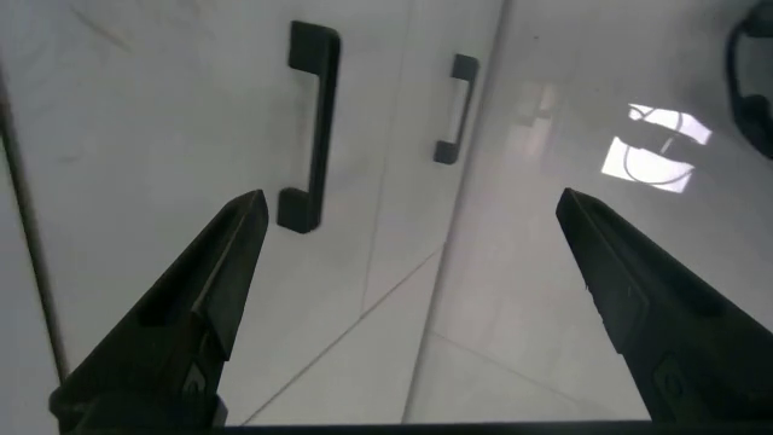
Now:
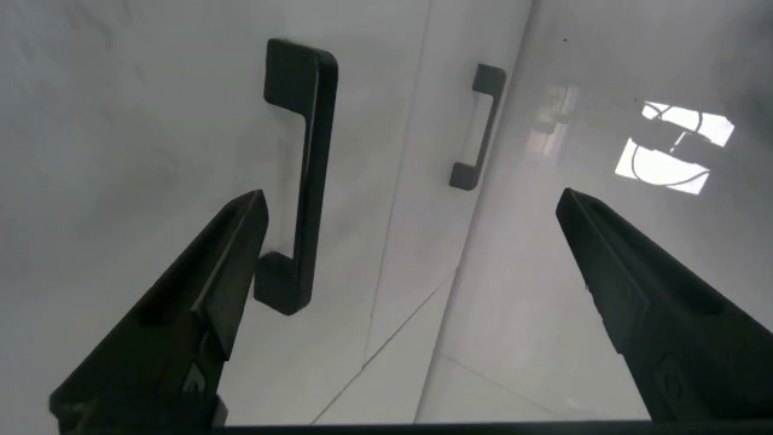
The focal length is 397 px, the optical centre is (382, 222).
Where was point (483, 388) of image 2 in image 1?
[478, 369]
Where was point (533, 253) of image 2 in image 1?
[521, 237]
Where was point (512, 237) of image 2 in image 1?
[502, 223]
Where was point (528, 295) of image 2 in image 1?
[518, 277]
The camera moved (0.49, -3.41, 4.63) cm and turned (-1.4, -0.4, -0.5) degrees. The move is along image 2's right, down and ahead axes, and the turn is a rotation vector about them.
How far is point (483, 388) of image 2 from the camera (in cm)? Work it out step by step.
Match in image 1: (478, 369)
Lens distortion: small
Corrected for the turn = (478, 369) rotated by (1.4, 0.4, 0.5) degrees = (479, 359)
Disparity in y = 359 − 388 = -29 px
Pixels from centre = 359 − 222 = 137 px
Depth = (focal length × move down − pixels from centre × move ahead) / disparity = (397 × (-3.41) − 137 × 4.63) / (-29) = (-1353.77 − 634.31) / (-29) = -1988.08 / (-29) = 68.6 cm
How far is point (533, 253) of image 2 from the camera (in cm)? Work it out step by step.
Match in image 1: (521, 237)
Lens distortion: small
Corrected for the turn = (521, 237) rotated by (1.4, 0.4, 0.5) degrees = (524, 229)
Disparity in y = 229 − 253 = -24 px
Pixels from centre = 229 − 222 = 7 px
Depth = (focal length × move down − pixels from centre × move ahead) / disparity = (397 × (-3.41) − 7 × 4.63) / (-24) = (-1353.77 − 32.41) / (-24) = -1386.18 / (-24) = 57.8 cm
